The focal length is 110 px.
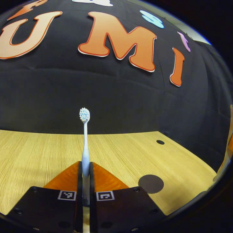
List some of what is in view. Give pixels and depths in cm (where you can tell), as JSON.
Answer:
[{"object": "white slim toothbrush", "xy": [85, 139]}, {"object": "pale wooden desktop", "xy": [15, 161], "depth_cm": 17.5}]

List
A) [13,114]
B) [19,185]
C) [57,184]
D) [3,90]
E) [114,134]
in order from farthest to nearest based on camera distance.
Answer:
[114,134], [13,114], [3,90], [19,185], [57,184]

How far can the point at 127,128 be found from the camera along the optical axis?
0.581m

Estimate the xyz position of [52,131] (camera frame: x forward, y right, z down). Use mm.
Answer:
(404, -291, 82)

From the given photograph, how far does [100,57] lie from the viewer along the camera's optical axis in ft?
1.121

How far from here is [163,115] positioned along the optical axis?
64.9 cm

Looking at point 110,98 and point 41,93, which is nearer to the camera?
point 41,93

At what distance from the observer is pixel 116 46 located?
0.341 metres

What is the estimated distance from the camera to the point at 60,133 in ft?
1.398

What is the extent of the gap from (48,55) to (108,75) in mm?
254

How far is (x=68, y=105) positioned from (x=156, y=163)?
1.529 feet

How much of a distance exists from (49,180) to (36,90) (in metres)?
0.363

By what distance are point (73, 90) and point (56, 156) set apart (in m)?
0.288

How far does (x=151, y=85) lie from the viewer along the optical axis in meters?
0.505

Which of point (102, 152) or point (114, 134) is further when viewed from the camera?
point (114, 134)

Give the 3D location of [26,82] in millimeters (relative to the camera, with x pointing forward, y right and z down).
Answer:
(263, -326, -154)

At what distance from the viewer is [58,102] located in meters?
0.357

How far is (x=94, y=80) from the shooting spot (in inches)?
14.89
